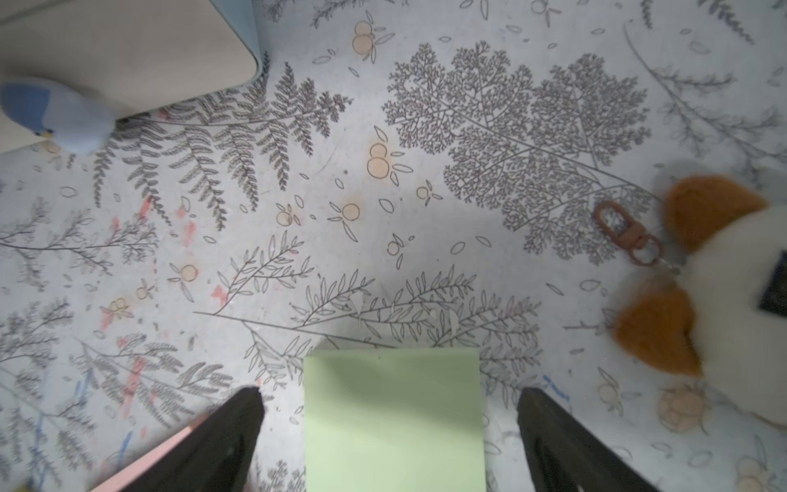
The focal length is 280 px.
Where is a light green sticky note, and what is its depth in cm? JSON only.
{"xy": [394, 429], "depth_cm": 11.1}
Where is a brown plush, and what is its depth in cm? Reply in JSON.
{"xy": [706, 202], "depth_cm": 10.6}
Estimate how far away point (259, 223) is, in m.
0.14
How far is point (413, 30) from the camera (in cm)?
13.7
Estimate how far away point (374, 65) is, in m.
0.14
